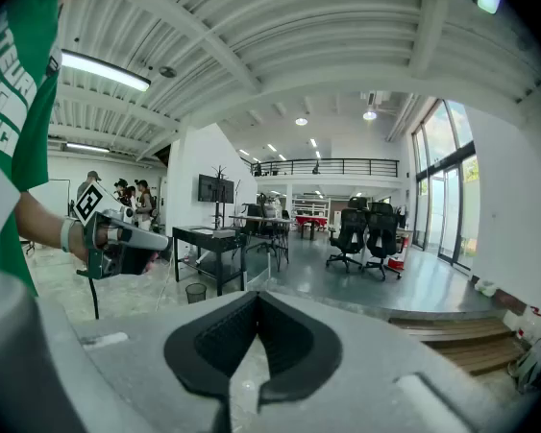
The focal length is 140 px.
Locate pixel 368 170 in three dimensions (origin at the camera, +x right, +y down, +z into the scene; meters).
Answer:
(4.486, -2.096, 5.900)

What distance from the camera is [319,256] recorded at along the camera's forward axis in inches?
111.20

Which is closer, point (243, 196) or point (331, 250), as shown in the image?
point (331, 250)

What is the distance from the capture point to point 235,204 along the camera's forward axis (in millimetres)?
4758

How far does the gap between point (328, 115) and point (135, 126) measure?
7.190 metres

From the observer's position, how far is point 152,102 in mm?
1516

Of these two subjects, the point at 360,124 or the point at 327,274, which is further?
the point at 360,124

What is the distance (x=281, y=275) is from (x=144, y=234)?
6.378ft

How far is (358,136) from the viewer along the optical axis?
5935 millimetres

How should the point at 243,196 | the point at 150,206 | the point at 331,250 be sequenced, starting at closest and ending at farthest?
the point at 150,206, the point at 331,250, the point at 243,196

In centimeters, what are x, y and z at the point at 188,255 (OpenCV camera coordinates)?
(-120.3, 58.6, 191.1)

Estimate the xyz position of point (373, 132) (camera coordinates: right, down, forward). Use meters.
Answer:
(4.884, -3.904, 5.623)

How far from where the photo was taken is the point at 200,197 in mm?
3335

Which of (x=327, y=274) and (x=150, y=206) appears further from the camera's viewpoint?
(x=150, y=206)

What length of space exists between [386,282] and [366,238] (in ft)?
2.444

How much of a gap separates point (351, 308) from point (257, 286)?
1.022 meters

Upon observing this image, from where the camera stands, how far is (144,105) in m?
1.525

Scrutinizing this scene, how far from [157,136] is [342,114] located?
7059mm

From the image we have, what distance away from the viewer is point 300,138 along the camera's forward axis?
6.598 metres

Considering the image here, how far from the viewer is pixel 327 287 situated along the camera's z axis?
1.624m

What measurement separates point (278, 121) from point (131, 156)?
651.6 cm

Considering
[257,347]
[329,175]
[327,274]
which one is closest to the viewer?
[257,347]

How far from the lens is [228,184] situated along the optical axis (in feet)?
13.444
